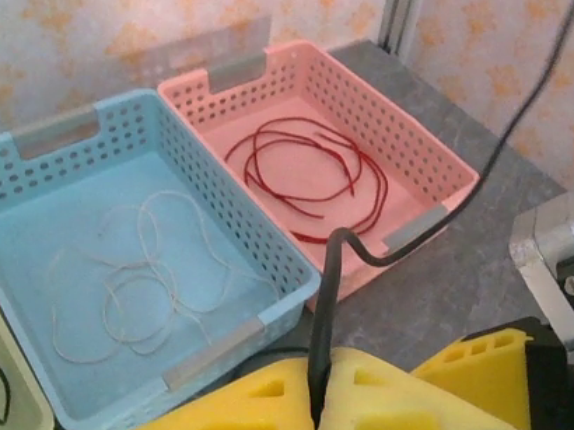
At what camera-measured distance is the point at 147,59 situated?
2.070 feet

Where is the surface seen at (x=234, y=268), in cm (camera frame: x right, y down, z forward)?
(-5.0, 5.1, 53.9)

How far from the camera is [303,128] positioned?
26.83 inches

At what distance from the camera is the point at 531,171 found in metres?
0.68

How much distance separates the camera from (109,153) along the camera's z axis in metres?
0.59

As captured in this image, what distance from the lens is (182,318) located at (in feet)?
1.65

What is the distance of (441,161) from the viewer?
57.1 cm

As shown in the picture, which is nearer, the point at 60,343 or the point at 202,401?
the point at 202,401

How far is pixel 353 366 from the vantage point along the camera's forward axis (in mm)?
85

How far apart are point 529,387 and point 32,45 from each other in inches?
20.67

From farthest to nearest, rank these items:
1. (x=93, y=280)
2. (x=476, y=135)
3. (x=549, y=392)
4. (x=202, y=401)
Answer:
(x=476, y=135) > (x=93, y=280) > (x=549, y=392) > (x=202, y=401)

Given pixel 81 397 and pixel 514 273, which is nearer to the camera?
pixel 81 397

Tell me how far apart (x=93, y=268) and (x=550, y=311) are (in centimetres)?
44.3

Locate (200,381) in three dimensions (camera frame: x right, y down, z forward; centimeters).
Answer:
(-6.6, 12.9, 44.3)

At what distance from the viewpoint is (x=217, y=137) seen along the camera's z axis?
0.65 m

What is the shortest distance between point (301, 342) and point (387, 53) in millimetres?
497

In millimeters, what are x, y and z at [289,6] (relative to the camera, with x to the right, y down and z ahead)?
(3, -274, 707)

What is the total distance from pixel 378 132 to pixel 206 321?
28.9 cm

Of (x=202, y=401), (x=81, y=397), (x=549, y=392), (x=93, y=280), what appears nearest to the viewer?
(x=202, y=401)

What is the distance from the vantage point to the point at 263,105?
694 millimetres

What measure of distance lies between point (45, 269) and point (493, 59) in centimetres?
61.6

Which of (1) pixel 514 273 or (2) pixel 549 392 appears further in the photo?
(1) pixel 514 273

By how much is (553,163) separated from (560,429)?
1.950 feet
